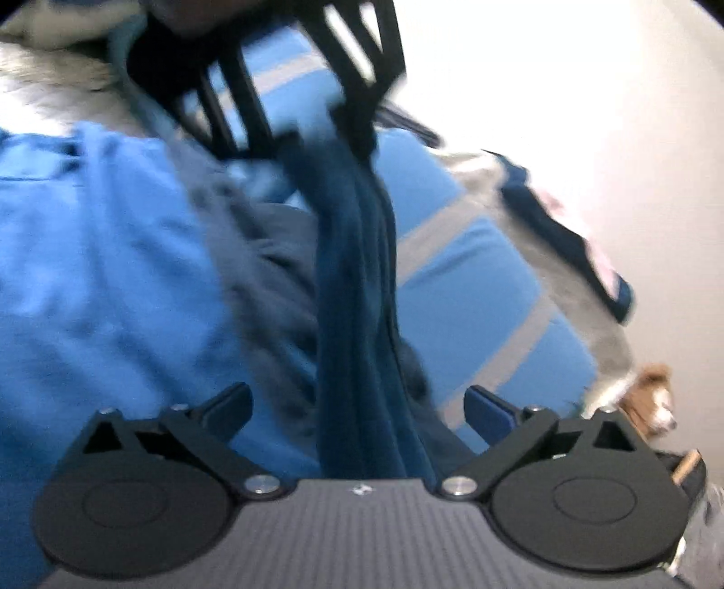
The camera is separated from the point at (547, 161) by 0.685m.
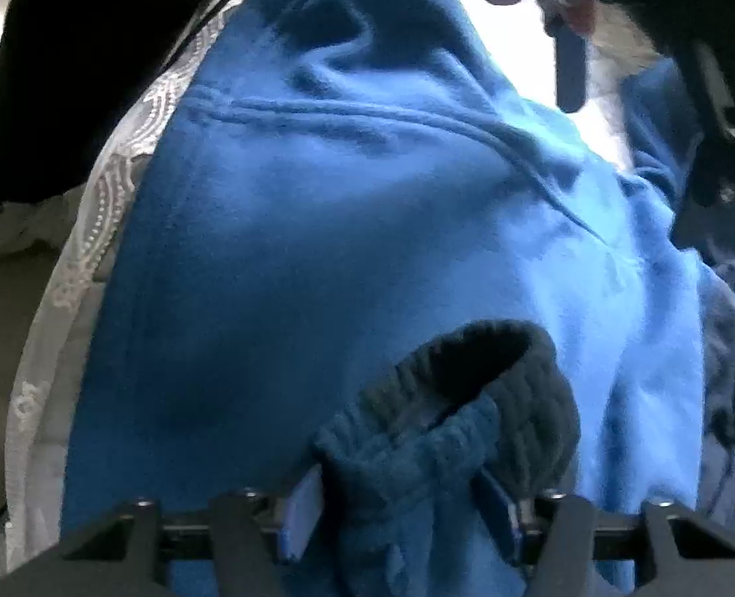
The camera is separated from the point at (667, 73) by 0.407m.
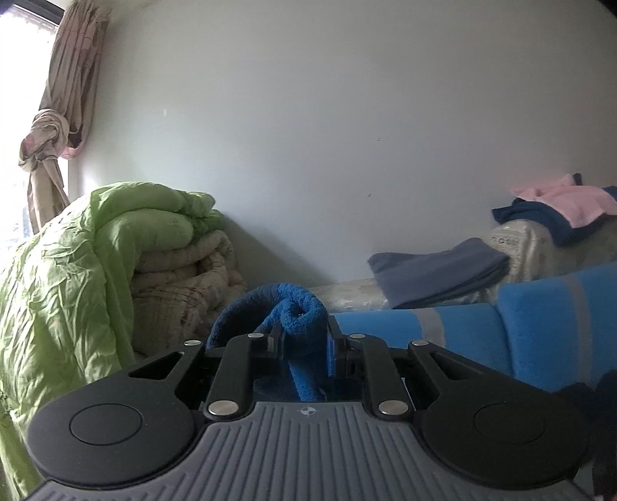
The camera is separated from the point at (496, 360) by 0.416m.
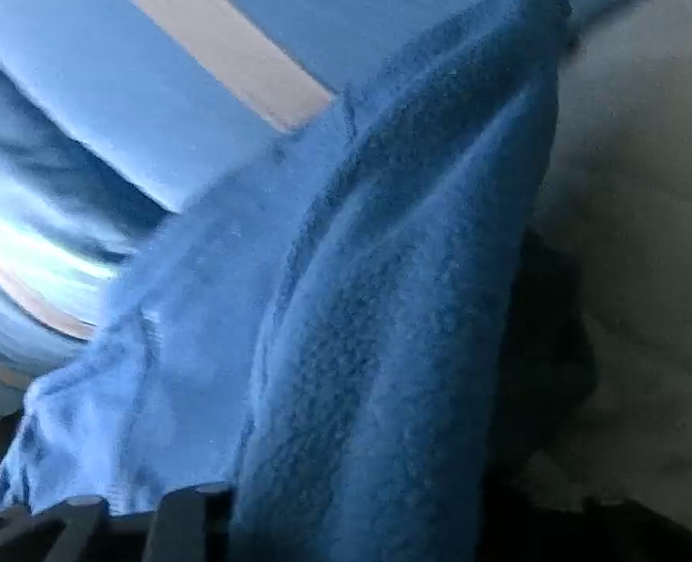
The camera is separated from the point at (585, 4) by 0.200m.
